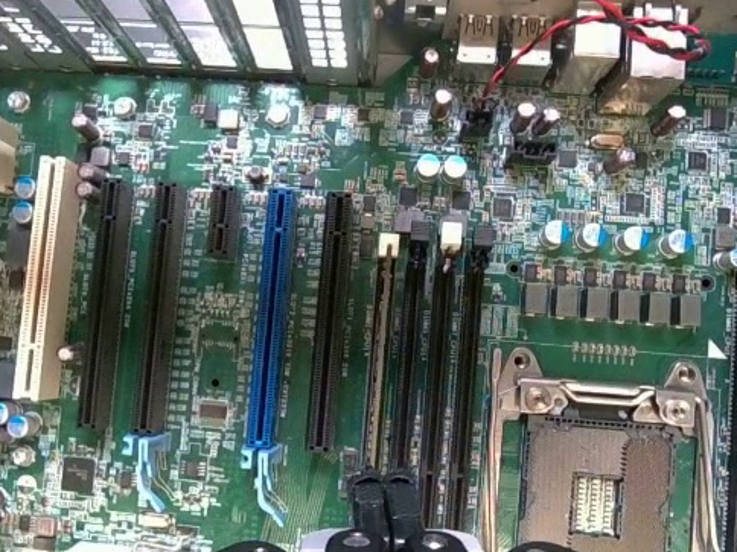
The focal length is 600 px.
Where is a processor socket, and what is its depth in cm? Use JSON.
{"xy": [597, 478], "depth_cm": 20.2}
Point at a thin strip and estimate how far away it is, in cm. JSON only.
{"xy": [379, 358], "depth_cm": 20.8}
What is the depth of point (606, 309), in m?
0.20
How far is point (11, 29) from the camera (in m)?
0.20
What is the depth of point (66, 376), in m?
0.22
